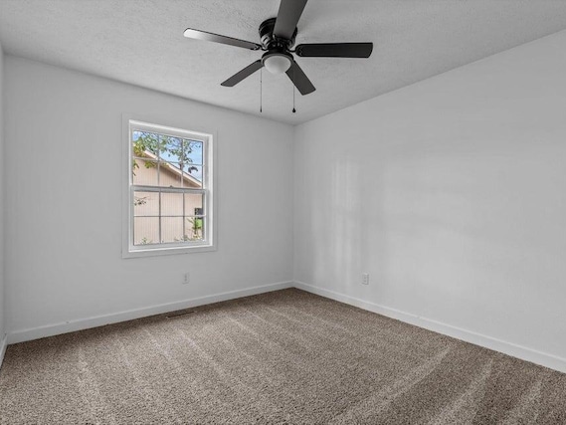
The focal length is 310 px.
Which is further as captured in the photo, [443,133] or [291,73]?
[443,133]

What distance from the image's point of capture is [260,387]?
2069 millimetres

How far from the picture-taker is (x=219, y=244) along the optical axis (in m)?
4.01

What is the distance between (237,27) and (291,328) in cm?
269

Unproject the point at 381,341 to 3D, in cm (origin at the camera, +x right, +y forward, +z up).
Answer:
(88, 285, -117)

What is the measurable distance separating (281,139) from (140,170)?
2.08 meters

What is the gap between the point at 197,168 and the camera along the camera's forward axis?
3.94 metres

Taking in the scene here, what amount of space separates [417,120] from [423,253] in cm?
138

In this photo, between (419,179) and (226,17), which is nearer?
(226,17)

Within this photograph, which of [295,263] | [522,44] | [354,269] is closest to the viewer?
[522,44]

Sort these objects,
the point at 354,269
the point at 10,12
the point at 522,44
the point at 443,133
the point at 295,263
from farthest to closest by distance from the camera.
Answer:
1. the point at 295,263
2. the point at 354,269
3. the point at 443,133
4. the point at 522,44
5. the point at 10,12

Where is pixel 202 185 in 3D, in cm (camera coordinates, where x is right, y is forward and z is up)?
(-105, 397, 35)

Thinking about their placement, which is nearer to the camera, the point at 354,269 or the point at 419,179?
the point at 419,179

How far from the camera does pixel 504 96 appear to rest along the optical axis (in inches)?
107

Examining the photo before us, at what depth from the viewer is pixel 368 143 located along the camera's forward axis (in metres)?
3.78

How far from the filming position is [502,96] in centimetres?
272

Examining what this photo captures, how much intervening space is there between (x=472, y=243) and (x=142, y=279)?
3332 mm

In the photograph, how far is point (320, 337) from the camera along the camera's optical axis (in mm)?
2905

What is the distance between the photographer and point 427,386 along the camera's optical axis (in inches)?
84.1

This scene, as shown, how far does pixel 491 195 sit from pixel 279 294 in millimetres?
2778

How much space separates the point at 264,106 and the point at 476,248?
111 inches

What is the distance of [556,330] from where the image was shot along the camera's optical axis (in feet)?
8.01

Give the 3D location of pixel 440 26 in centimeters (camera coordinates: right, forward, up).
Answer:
(114, 232, 135)
